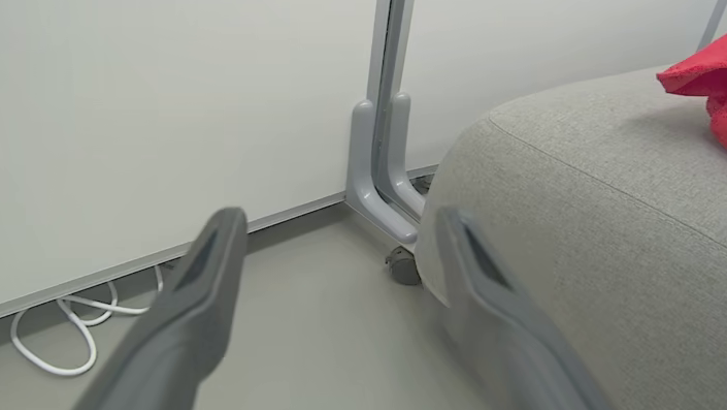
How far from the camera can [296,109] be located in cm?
70.8

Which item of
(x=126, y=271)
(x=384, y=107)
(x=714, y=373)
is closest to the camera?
(x=714, y=373)

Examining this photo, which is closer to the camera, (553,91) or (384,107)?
(553,91)

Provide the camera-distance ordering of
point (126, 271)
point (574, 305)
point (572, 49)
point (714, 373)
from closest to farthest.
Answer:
1. point (714, 373)
2. point (574, 305)
3. point (126, 271)
4. point (572, 49)

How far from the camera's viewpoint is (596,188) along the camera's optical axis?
43.1 centimetres

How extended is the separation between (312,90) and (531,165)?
13.88 inches

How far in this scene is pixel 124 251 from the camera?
2.142 ft

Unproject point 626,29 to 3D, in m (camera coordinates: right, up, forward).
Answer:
(0.597, 0.398, 1.118)

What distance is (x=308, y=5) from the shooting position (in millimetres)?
638

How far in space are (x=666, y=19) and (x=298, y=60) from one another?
3.342ft

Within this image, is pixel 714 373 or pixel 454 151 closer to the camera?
pixel 714 373

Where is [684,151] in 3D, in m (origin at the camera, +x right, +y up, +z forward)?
(0.280, 0.047, 0.434)

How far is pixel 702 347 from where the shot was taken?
36.2 cm

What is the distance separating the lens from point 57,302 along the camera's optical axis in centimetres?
69.4

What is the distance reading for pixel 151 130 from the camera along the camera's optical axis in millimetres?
593

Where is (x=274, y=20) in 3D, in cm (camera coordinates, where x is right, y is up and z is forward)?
(-11.0, 23.2, 61.8)

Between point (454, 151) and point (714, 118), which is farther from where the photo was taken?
point (454, 151)

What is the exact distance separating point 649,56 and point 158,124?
1.198 m

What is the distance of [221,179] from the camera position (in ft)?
2.260

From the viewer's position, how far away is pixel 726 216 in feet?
1.224

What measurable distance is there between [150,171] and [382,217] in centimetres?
36.5

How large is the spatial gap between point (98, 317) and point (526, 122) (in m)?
0.602

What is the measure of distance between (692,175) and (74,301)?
2.424 feet
